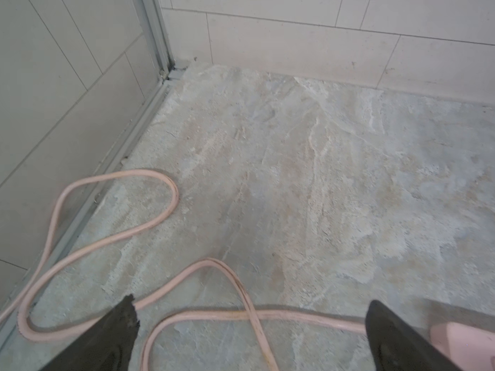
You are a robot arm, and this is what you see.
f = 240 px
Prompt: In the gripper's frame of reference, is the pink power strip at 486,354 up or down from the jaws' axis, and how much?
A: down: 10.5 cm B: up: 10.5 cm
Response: A

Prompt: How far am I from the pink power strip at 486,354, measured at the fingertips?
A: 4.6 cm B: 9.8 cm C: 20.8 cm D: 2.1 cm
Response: C

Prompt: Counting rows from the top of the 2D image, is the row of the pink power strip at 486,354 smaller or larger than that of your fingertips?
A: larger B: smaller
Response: A

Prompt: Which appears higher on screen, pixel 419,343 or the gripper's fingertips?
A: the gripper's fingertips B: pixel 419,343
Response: A

